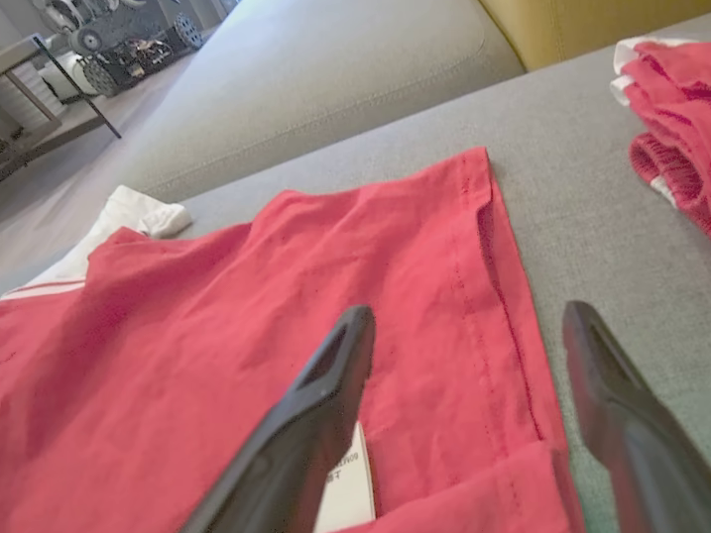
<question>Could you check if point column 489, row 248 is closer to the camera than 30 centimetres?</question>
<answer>Yes.</answer>
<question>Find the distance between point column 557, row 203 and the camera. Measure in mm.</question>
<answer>220 millimetres.</answer>
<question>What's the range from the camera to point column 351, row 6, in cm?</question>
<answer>79.5 centimetres.</answer>
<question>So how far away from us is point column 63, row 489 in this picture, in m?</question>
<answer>0.234 metres.</answer>
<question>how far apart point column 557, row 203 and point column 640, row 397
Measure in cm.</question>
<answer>16.6 centimetres.</answer>
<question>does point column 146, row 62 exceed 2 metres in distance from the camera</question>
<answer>Yes.</answer>
